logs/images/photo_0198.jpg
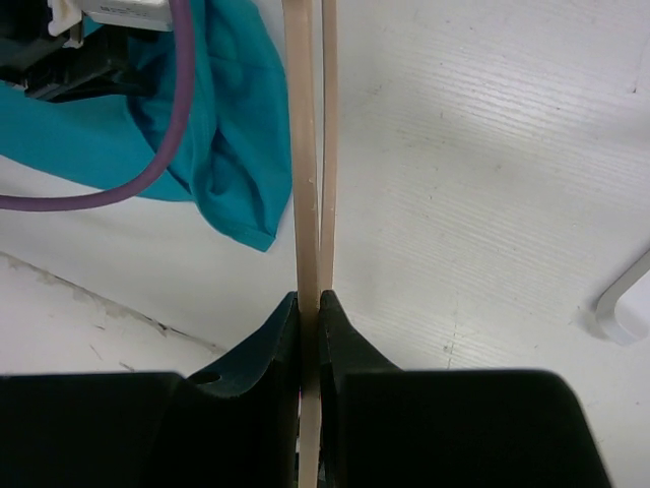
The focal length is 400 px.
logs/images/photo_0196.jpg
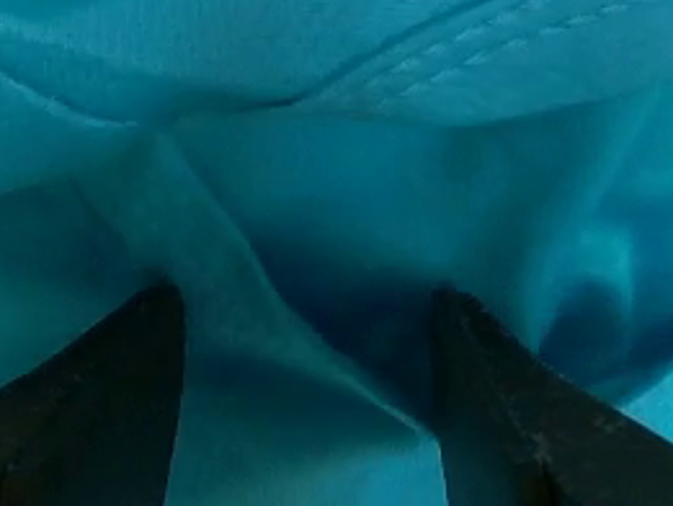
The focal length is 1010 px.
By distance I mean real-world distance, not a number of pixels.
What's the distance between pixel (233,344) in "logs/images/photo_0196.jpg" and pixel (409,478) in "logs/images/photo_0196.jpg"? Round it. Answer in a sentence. From pixel (233,344) in "logs/images/photo_0196.jpg" to pixel (409,478) in "logs/images/photo_0196.jpg" it is 4 cm.
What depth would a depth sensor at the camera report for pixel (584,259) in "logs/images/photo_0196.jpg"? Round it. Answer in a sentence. The distance from the camera to pixel (584,259) in "logs/images/photo_0196.jpg" comes out to 15 cm.
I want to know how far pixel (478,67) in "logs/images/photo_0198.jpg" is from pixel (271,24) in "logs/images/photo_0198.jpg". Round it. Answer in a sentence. The direct distance between pixel (478,67) in "logs/images/photo_0198.jpg" and pixel (271,24) in "logs/images/photo_0198.jpg" works out to 16 cm.
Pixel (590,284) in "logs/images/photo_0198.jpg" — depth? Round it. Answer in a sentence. The camera is separated from pixel (590,284) in "logs/images/photo_0198.jpg" by 29 cm.
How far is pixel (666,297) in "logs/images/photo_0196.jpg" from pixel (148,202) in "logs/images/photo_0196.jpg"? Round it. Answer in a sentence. Taking depth into account, pixel (666,297) in "logs/images/photo_0196.jpg" and pixel (148,202) in "logs/images/photo_0196.jpg" are 8 cm apart.
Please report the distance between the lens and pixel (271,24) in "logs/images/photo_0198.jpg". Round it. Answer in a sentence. Pixel (271,24) in "logs/images/photo_0198.jpg" lies at roughly 31 cm from the camera.
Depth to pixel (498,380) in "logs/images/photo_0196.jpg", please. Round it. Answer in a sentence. The z-distance from the camera to pixel (498,380) in "logs/images/photo_0196.jpg" is 10 cm.
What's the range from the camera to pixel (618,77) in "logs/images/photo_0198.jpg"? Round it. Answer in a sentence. The z-distance from the camera to pixel (618,77) in "logs/images/photo_0198.jpg" is 27 cm.
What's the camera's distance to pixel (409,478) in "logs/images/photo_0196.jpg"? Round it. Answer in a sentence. The camera is separated from pixel (409,478) in "logs/images/photo_0196.jpg" by 16 cm.
